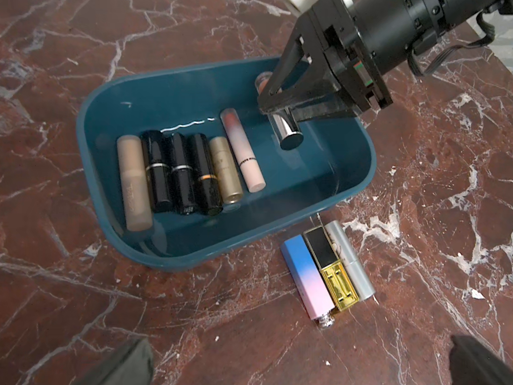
Question: Give the lateral move that would center the gripper on the lipstick at (289, 133). Answer in cm.
Answer: 0.7 centimeters to the left

Question: How far does the TCP still need to travel forward to reach the level of the storage box at (326, 165) (cm)?
Answer: approximately 27.1 centimeters

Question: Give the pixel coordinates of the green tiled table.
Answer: I can't spot any green tiled table.

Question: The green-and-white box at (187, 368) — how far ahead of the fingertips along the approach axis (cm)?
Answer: I can't answer that: there isn't a green-and-white box in the photo.

